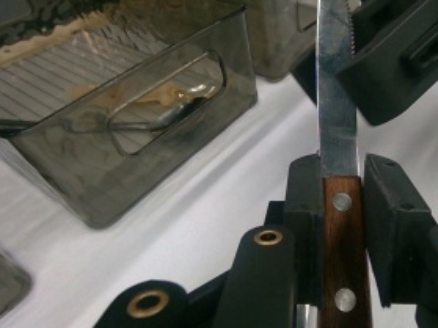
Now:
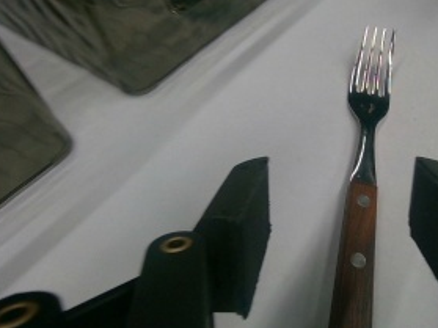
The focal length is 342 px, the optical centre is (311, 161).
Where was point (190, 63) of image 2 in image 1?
[155, 191]
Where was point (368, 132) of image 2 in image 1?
hidden
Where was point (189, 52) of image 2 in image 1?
[153, 182]
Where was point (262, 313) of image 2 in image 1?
out of view
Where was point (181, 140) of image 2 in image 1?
[129, 277]
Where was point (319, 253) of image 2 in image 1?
out of view
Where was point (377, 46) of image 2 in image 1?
hidden
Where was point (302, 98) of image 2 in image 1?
[252, 224]
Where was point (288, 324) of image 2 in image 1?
out of view
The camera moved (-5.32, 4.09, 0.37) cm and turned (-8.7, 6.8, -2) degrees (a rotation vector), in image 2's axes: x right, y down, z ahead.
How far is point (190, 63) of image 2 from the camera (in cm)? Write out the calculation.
In image 1: (155, 191)
Lens distortion: small
With the camera's turn undone = (155, 191) rotated by (8.7, -6.8, 2) degrees = (103, 133)
Shift in x = 103 − 190 = -87 px
Pixels from centre = 103 − 311 = -208 px
Depth = (focal length × move right − pixels from centre × move ahead) ÷ shift = (342 × (-5.32) − (-208) × 0.37) ÷ (-87) = (-1819.44 − (-76.96)) ÷ (-87) = -1742.48 ÷ (-87) = 20.0 cm
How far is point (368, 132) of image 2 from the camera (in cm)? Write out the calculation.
In image 1: hidden, so can't triangulate
Depth ≈ 17.6 cm
